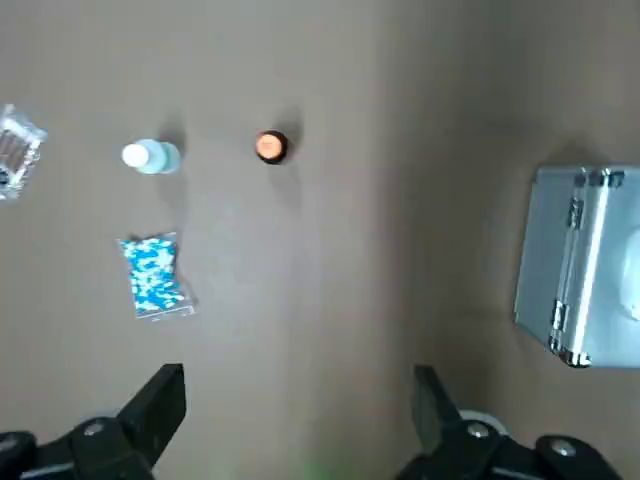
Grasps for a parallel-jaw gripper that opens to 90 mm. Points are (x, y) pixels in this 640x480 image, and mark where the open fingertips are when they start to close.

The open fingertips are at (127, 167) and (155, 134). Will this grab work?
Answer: Yes

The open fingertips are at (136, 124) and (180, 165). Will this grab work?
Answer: No

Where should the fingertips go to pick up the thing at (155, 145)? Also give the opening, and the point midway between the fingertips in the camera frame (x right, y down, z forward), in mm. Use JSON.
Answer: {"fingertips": [[130, 174], [164, 140]], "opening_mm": 66, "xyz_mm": [-232, -117, 515]}

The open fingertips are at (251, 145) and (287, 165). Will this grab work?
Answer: Yes

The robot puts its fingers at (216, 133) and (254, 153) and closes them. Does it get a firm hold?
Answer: No

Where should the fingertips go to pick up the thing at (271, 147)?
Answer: [[264, 166], [283, 126]]

